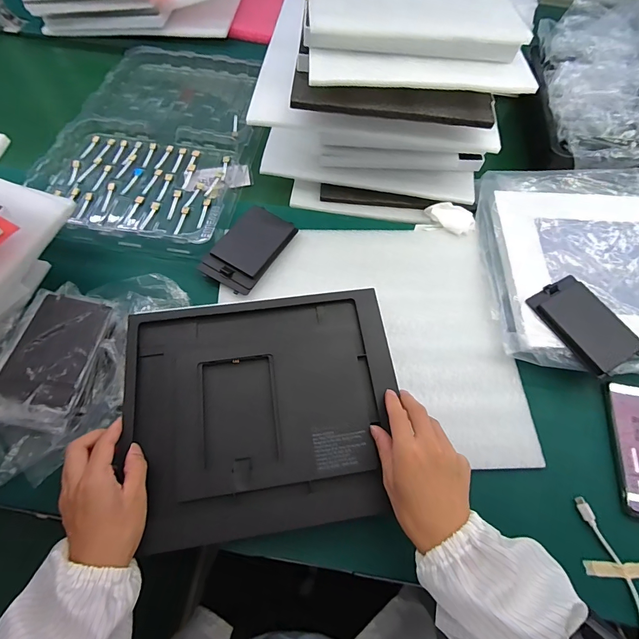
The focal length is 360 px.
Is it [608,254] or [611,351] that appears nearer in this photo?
[611,351]

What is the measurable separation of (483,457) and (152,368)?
38.3cm

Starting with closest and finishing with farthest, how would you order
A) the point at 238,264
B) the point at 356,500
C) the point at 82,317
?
the point at 356,500, the point at 82,317, the point at 238,264

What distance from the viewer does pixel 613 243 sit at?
1.642 ft

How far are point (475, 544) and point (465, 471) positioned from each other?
56 mm

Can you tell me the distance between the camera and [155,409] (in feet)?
1.256

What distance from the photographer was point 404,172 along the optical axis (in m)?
0.555

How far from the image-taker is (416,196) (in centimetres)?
56.1

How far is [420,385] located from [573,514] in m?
0.204

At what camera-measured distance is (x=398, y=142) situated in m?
0.525

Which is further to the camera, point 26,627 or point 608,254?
point 608,254

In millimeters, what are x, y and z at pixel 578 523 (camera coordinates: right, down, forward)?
(274, 216, 382)

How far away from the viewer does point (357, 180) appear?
56.1 cm

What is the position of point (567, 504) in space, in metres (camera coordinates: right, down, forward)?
(0.268, 0.199, 0.388)

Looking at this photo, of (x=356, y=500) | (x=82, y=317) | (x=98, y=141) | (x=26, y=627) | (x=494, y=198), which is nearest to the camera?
(x=26, y=627)

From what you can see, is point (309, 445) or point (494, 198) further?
point (494, 198)

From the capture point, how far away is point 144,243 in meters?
0.509

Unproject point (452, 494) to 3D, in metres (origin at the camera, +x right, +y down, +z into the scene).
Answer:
(0.113, 0.149, 0.306)

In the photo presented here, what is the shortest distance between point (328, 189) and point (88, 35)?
66.2 centimetres

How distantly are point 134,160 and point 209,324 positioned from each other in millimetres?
360

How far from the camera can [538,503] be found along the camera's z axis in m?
0.392

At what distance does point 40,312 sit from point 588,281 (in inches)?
26.63

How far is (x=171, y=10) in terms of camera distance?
28.79 inches
